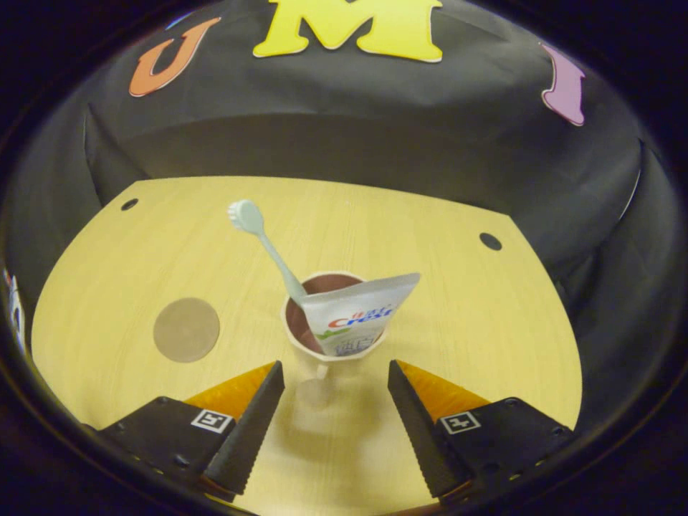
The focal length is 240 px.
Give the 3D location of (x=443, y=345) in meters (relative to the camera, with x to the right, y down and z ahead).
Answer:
(0.118, 0.116, 0.236)

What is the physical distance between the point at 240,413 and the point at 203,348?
16.8 cm

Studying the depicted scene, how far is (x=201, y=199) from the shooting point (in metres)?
0.41

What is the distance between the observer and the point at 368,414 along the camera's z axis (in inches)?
6.81

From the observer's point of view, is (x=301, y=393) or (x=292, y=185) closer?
(x=301, y=393)

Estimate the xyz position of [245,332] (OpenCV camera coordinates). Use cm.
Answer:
(-10.8, 9.2, 22.4)

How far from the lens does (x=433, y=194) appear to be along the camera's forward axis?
0.49m

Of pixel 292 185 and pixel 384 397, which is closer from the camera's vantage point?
pixel 384 397

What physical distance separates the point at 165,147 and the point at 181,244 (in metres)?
0.38

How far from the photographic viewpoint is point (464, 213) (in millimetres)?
468

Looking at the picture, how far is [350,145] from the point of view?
417 mm

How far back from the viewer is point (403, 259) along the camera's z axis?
1.106ft

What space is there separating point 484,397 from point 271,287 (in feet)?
1.00

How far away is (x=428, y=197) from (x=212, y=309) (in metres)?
0.50

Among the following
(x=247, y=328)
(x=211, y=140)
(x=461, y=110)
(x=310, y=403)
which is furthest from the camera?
(x=211, y=140)

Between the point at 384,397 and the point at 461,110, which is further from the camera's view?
the point at 461,110

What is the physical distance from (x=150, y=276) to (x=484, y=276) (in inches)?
20.91

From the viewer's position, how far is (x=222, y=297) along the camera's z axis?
0.25 m

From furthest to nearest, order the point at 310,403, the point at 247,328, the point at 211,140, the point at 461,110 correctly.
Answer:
the point at 211,140, the point at 461,110, the point at 247,328, the point at 310,403

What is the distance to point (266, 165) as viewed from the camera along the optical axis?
469 mm

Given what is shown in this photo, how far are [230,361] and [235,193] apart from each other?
1.264ft

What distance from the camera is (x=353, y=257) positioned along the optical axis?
1.078ft

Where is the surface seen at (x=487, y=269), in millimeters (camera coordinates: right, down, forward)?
(247, 21, 340)
